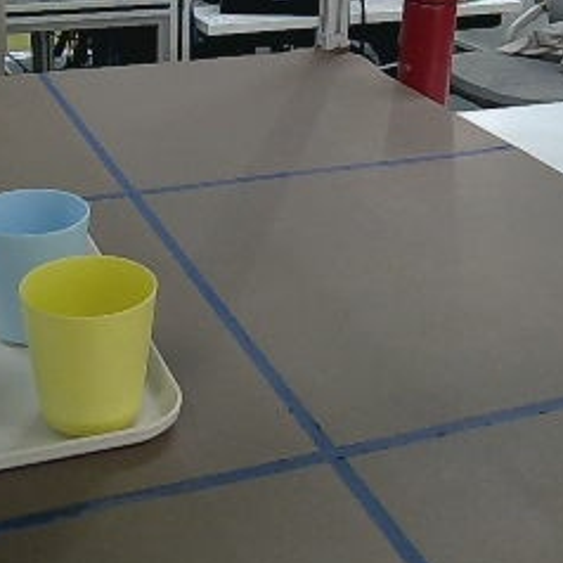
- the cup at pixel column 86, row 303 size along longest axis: 10cm.
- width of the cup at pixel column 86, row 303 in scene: 7cm.
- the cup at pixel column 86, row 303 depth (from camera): 64cm.
